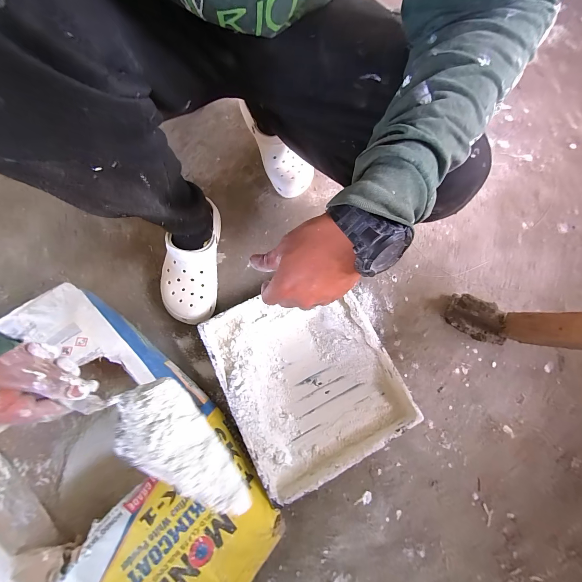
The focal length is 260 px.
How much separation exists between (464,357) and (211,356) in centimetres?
52.2

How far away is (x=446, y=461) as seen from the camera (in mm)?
505

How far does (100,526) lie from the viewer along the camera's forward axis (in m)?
0.364

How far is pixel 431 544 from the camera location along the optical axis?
468 mm

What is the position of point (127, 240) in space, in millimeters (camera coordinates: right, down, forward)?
(-376, -116, 610)

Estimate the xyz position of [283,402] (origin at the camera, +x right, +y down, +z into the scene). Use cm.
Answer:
(-1.4, 21.2, 50.2)

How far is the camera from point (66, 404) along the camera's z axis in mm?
292

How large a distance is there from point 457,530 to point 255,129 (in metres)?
0.894

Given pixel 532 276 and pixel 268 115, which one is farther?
pixel 532 276

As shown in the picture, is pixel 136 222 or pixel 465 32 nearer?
pixel 465 32

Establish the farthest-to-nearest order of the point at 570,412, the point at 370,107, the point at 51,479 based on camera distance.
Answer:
the point at 570,412
the point at 51,479
the point at 370,107

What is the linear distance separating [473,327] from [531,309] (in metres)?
0.179

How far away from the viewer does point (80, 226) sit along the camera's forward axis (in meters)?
0.614

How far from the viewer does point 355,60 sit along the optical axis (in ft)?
0.966

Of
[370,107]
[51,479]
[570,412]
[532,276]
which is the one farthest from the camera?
[532,276]

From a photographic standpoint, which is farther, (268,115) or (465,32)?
(268,115)

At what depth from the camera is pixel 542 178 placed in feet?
2.219

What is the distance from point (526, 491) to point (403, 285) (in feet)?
1.448

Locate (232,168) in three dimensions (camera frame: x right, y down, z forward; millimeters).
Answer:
(-148, -309, 668)

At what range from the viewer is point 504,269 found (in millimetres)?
618

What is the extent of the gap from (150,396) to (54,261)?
48.6 cm

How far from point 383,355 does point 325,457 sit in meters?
0.206

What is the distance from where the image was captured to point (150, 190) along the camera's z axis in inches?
12.03
